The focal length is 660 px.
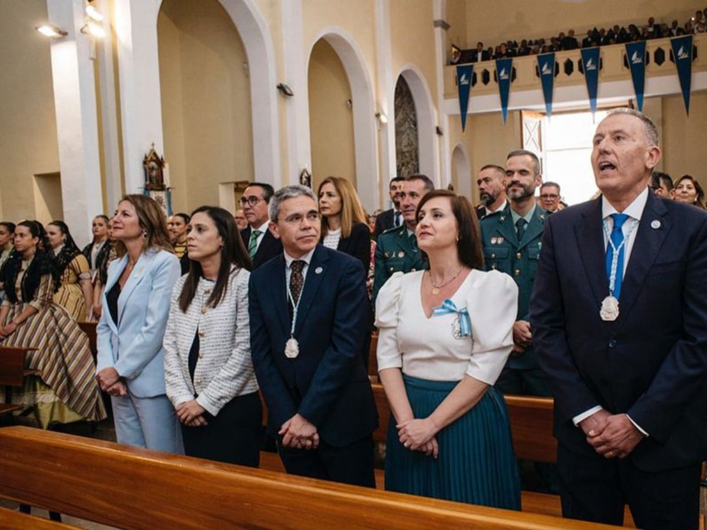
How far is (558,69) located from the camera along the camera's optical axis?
15.5 metres

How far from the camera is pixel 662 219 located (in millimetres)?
1869

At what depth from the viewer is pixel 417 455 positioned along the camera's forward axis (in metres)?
2.12

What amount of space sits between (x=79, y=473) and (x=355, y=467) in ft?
2.97

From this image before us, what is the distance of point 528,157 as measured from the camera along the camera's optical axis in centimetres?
319

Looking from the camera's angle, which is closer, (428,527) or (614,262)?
(428,527)

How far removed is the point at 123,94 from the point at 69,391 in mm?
3768

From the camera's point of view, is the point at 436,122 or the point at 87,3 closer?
the point at 87,3

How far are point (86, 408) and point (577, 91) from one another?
1389cm

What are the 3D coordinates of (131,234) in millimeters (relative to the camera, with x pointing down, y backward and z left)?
(-138, -3000, 1006)

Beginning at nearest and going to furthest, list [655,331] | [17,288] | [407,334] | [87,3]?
[655,331] < [407,334] < [17,288] < [87,3]

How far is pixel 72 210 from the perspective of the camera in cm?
711

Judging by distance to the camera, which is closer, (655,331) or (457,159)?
(655,331)

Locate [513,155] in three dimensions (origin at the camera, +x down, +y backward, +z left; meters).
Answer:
(-0.53, -3.20, -0.77)

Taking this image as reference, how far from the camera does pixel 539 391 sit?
9.88 feet

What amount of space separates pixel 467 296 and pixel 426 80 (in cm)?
1421

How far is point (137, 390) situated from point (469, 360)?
1493mm

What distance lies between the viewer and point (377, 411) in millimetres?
2693

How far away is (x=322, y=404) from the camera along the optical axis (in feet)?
7.34

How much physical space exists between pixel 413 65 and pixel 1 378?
12349mm

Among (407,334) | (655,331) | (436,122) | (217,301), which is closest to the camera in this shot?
(655,331)

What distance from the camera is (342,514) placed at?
158 centimetres

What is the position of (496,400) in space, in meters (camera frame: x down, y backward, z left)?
(0.44, -2.14, -0.46)
